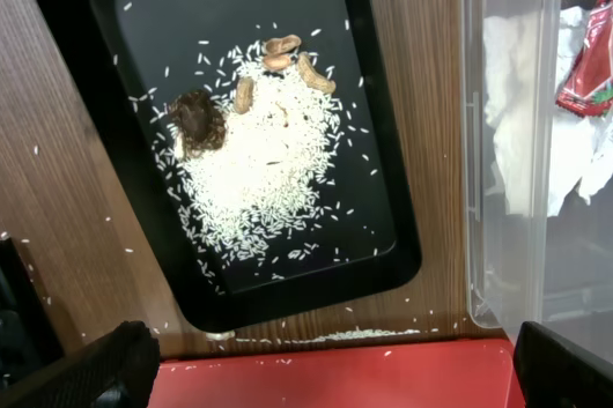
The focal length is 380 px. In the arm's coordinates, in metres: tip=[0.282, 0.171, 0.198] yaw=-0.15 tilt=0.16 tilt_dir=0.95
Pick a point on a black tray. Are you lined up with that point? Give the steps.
Black tray: pixel (148, 34)
Going straight down, the gripper lands at: (315, 169)
Error right in the image ~ -0.114 m
Error up in the image ~ 0.095 m
Image right, in the arm's axes = (cos(yaw), sin(yaw)) = (cos(-0.15), sin(-0.15)) = (0.989, -0.149)
Image up, in the arm's axes = (-sin(yaw), cos(yaw)) = (0.149, 0.989)
Move = error right * image right + error up * image up = -0.114 * (0.989, -0.149) + 0.095 * (0.149, 0.989) = (-0.099, 0.111) m
New position = tip + move = (0.282, 0.171) + (-0.099, 0.111) = (0.183, 0.282) m
Distance to move = sqrt((-0.099)**2 + 0.111**2) = 0.149 m
Lined up (within 0.02 m)? 0.149 >= 0.02, so no
